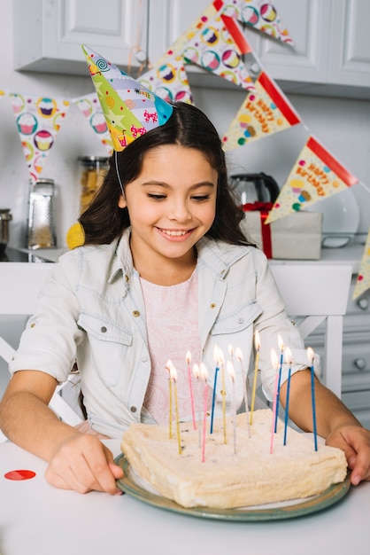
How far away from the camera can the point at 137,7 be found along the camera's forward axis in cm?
233

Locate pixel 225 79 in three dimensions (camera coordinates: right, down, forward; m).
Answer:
(0.15, -0.72, 2.62)

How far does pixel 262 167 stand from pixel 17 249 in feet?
3.51

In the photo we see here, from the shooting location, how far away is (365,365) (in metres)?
2.63

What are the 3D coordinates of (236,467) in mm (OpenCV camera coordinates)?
(52, 190, 725)

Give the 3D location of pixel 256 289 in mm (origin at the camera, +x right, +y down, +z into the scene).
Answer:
(136, 23, 1382)

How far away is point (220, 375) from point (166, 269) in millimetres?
236

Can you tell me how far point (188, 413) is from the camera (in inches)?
53.4

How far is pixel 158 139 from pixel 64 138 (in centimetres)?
146

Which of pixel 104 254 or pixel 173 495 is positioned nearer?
pixel 173 495

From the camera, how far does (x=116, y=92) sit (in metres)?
1.27

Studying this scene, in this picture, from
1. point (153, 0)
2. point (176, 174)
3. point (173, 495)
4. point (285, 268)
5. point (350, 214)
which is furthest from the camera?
point (350, 214)

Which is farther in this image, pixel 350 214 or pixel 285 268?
pixel 350 214

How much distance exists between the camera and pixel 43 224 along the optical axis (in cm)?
254

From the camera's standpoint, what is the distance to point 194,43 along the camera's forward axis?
93.3 inches

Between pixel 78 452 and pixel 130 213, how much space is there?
616 millimetres

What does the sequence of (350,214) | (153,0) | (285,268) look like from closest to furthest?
(285,268) < (153,0) < (350,214)

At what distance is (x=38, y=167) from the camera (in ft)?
7.47

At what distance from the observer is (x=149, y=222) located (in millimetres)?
1275

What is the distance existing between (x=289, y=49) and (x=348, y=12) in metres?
0.30

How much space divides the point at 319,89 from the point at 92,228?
1.74 meters

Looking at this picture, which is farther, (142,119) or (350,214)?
(350,214)

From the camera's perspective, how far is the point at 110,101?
50.7 inches
